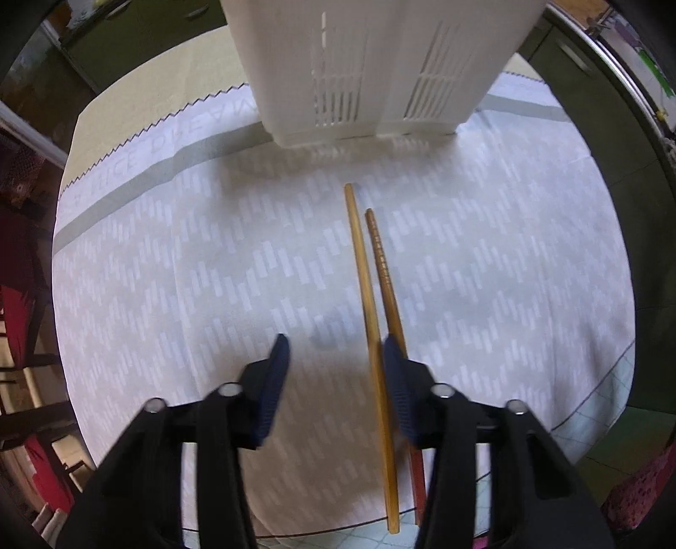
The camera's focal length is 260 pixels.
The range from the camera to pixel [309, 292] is 6 inches.
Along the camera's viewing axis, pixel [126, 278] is 5 inches out.
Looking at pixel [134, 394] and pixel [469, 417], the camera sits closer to pixel [469, 417].
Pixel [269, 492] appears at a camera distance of 5 inches.
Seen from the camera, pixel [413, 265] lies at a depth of 6 inches.
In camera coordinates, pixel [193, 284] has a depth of 5 inches.
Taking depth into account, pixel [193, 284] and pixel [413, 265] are 5 inches apart.
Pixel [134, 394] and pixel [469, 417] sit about 8 inches from each other.
